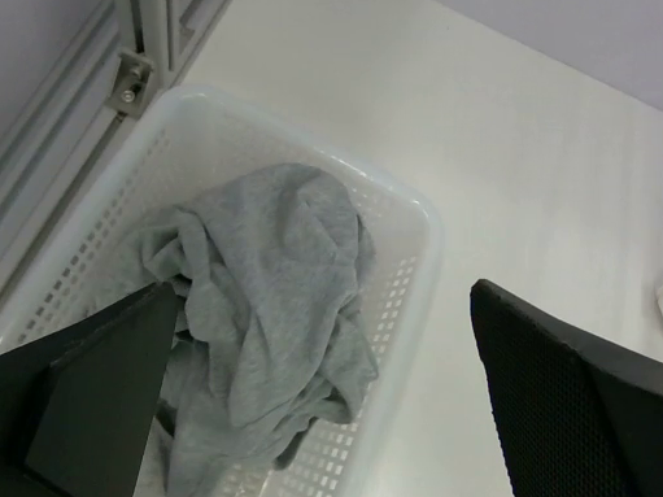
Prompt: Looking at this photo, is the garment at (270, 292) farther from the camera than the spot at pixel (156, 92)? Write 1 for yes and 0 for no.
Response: 0

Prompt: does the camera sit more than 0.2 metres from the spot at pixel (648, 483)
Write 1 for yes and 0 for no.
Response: 0

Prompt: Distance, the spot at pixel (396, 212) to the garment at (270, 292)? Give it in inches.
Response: 6.7

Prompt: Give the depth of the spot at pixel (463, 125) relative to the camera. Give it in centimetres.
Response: 62.1

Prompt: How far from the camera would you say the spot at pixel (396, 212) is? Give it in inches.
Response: 17.7

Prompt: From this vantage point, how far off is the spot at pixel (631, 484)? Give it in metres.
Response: 0.074

